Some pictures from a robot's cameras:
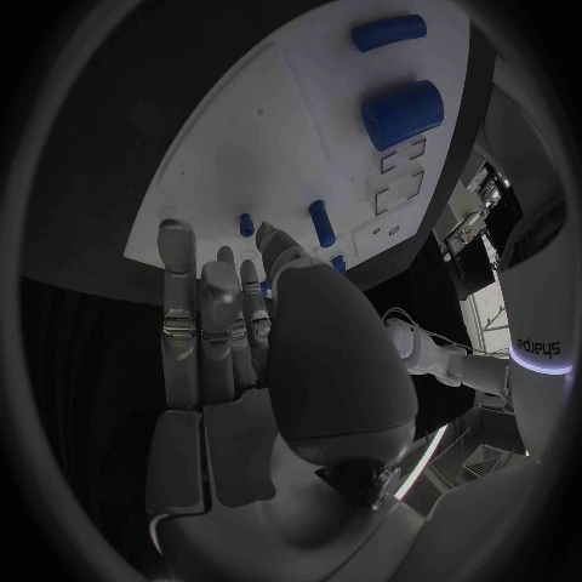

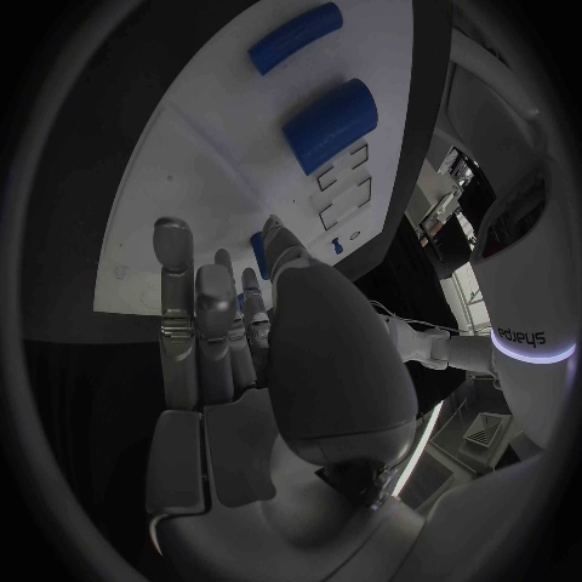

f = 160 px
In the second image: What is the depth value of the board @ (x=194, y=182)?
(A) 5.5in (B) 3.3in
B
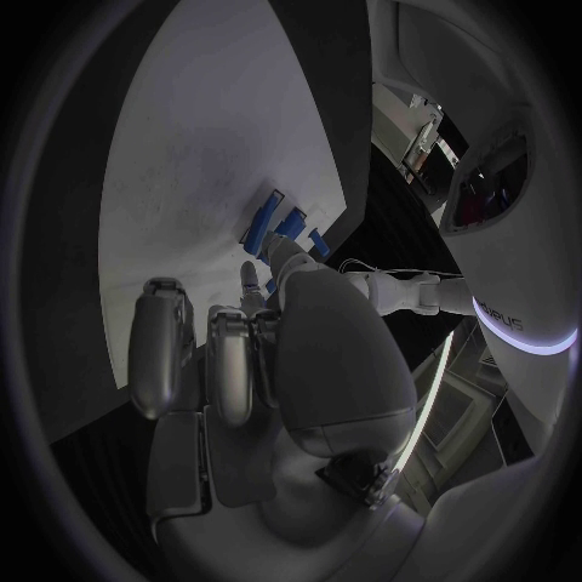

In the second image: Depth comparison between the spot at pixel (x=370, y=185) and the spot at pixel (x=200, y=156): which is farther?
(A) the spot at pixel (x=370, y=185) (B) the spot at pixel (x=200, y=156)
A
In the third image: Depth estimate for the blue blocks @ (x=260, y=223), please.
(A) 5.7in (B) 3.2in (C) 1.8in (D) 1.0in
A
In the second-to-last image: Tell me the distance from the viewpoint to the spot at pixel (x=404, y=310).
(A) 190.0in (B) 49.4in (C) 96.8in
B
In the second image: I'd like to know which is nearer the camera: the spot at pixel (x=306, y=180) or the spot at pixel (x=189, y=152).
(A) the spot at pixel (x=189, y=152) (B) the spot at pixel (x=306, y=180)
A
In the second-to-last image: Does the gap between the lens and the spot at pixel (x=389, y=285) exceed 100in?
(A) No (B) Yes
A
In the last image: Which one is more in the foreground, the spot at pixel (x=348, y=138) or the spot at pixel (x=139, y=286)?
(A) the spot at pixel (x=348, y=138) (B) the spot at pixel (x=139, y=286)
B
